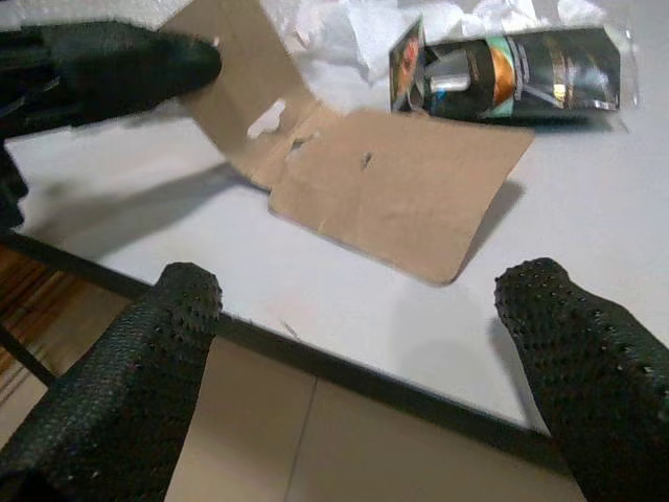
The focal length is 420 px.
<question>Give me the depth of the wrapper at (513, 68).
A. 26.6 cm
B. 40.9 cm
C. 17.3 cm</question>
<answer>C. 17.3 cm</answer>
<question>Give me the depth of the surface at (592, 403).
A. 6.7 cm
B. 12.2 cm
C. 39.6 cm
D. 21.9 cm</question>
<answer>A. 6.7 cm</answer>
<question>Give me the depth of the surface at (44, 25).
A. 11.8 cm
B. 17.2 cm</question>
<answer>A. 11.8 cm</answer>
<question>Give me the depth of the surface at (430, 307).
A. 7.5 cm
B. 12.0 cm</question>
<answer>B. 12.0 cm</answer>
